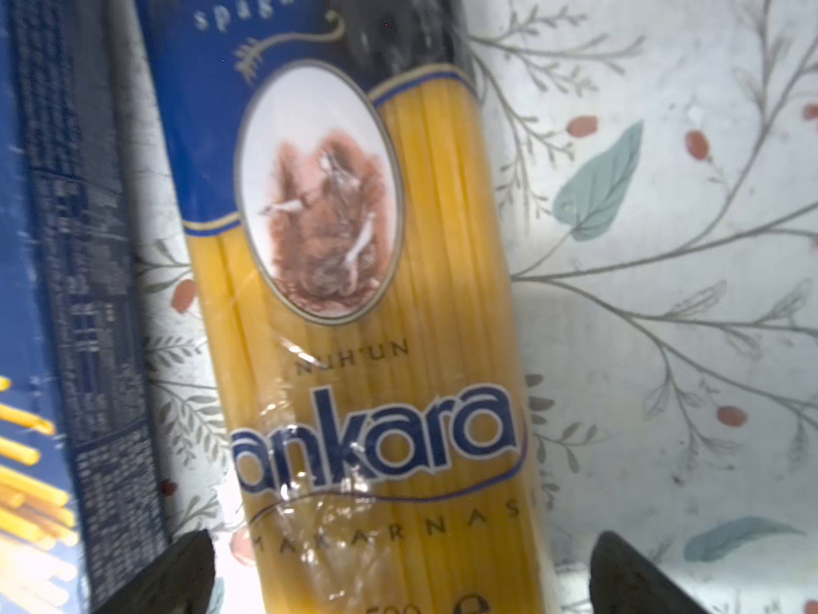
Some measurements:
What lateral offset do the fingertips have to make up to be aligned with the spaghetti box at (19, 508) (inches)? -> 3.6 in to the left
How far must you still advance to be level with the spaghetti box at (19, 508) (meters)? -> 0.005 m
